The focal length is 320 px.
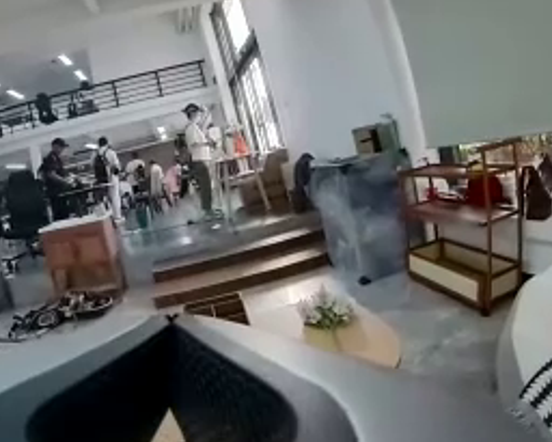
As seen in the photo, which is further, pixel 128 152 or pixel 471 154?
pixel 128 152

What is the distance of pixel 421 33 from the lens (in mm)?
1895

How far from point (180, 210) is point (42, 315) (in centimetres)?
250.9

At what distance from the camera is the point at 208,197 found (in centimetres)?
413.8

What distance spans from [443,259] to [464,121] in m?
0.81

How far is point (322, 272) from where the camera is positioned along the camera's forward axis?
2578mm

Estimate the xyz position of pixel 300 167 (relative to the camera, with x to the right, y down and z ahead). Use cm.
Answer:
(26.3, -54.1, 336.5)

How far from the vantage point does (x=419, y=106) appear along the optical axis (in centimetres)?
215.2

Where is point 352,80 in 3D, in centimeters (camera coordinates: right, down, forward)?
(65.3, -108.1, 250.1)

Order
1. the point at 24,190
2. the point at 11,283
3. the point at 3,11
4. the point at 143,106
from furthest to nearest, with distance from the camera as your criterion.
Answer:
the point at 143,106, the point at 24,190, the point at 11,283, the point at 3,11

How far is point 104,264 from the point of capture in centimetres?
247.4

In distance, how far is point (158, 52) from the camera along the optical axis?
13.608 ft

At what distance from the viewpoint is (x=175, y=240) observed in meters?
3.51

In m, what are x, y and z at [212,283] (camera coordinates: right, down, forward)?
(-0.465, 0.484, 2.465)

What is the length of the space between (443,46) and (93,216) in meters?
2.88

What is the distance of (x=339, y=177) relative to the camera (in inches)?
84.29

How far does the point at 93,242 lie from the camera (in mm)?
2407

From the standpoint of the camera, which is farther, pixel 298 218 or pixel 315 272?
pixel 298 218

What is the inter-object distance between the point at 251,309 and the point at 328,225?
2.766 feet

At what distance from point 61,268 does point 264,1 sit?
142.63 inches

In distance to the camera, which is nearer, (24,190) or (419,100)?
(419,100)

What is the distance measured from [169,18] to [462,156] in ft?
13.97

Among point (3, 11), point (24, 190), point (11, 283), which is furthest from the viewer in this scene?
point (24, 190)
